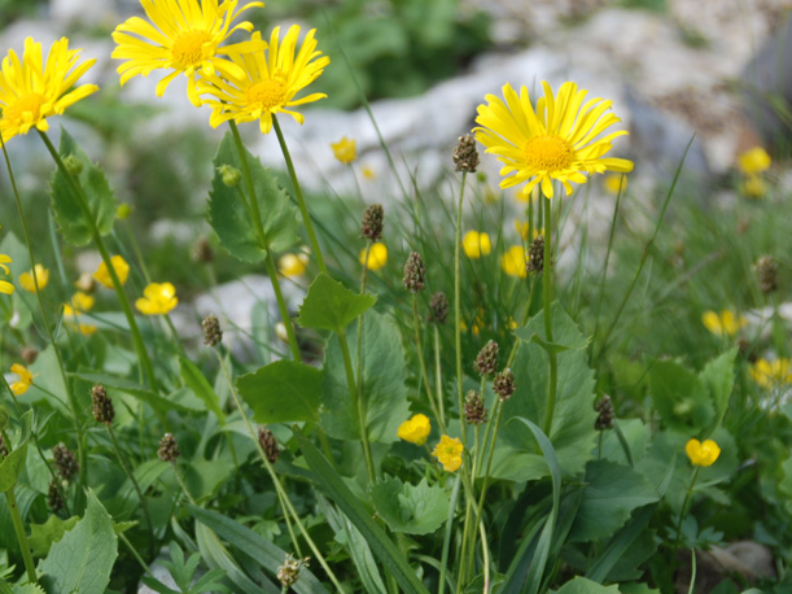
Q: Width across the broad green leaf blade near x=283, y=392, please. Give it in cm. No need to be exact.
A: Just about 2 cm.
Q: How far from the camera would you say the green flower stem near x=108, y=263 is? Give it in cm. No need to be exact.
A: The depth is 50 cm.
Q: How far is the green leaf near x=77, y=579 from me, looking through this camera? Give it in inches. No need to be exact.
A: About 18 in from the camera.
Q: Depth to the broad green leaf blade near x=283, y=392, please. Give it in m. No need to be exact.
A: Maybe 0.48 m.
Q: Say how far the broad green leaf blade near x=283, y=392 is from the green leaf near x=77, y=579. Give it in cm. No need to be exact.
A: Estimated: 9 cm.
